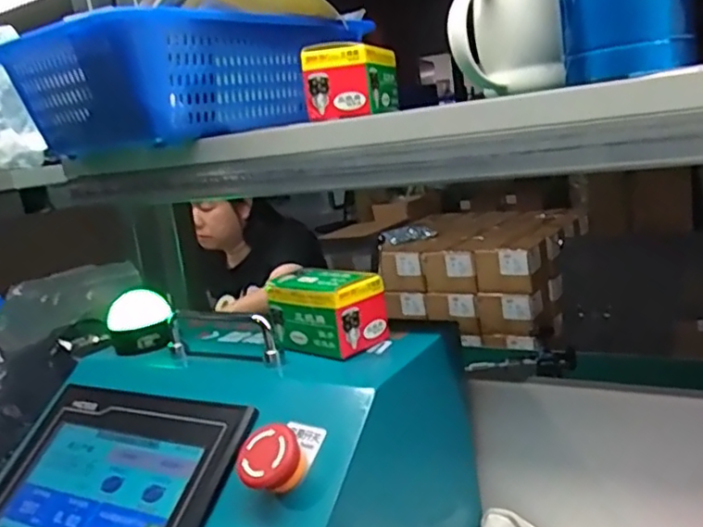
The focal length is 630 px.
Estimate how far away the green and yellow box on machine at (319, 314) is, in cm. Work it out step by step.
Edge pixels: (269, 313), (387, 313)
Actual span ≈ 9.0 cm
Span in the image = 387 - 269 = 118 px
Distance from the camera = focal length · actual span / span in the image = 630 · 9.0 / 118 = 48.1 cm
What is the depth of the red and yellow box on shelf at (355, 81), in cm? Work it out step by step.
Edge pixels: (302, 81), (397, 81)
Actual span ≈ 7.4 cm
Span in the image = 397 - 302 = 95 px
Distance from the camera = focal length · actual span / span in the image = 630 · 7.4 / 95 = 49.1 cm
